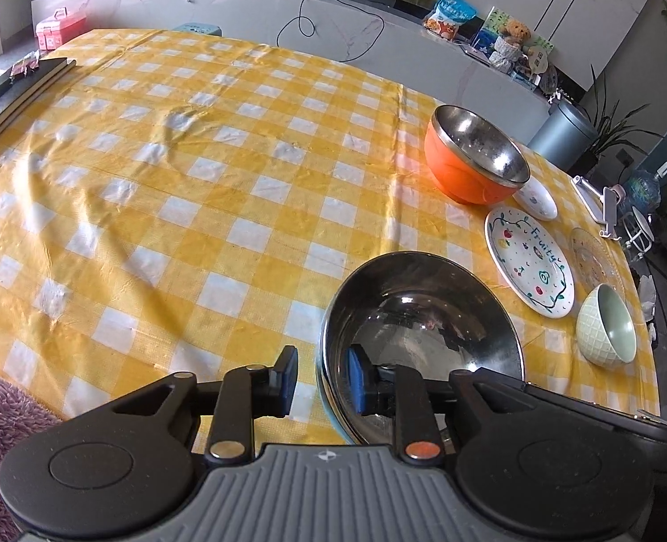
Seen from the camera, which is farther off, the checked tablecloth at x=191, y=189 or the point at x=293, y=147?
point at x=293, y=147

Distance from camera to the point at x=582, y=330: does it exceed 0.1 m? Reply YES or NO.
YES.

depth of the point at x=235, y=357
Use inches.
8.1

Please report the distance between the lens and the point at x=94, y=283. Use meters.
0.197

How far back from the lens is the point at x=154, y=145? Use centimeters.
28.0

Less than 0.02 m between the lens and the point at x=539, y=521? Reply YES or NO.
NO.

